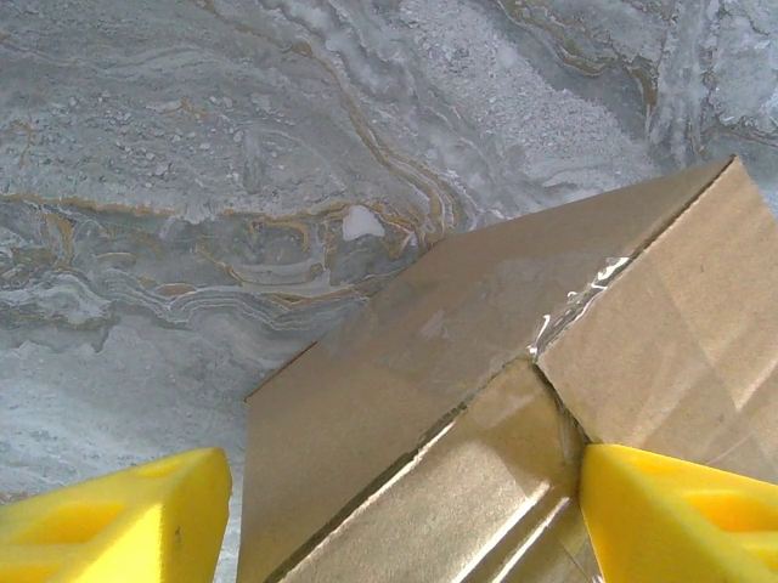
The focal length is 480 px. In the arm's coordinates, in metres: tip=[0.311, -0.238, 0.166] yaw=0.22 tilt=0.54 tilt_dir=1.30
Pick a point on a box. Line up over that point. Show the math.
Box: at (417, 442)
Where the gripper would land: (401, 471)
Offset right in the image ≈ -0.001 m
Offset up in the image ≈ 0.009 m
Image right, in the arm's axes = (cos(yaw), sin(yaw)) = (cos(0.22), sin(0.22)) = (0.976, 0.218)
Image up, in the arm's axes = (-sin(yaw), cos(yaw)) = (-0.218, 0.976)
Move = offset right × image right + offset up × image up = -0.001 × (0.976, 0.218) + 0.009 × (-0.218, 0.976) = (-0.003, 0.009) m
Target = tip + move = (0.311, -0.238) + (-0.003, 0.009) = (0.308, -0.229) m
Distance to move = √((-0.003)² + 0.009²) = 0.009 m
Already lined up (within 0.02 m)? 0.009 < 0.02, so yes
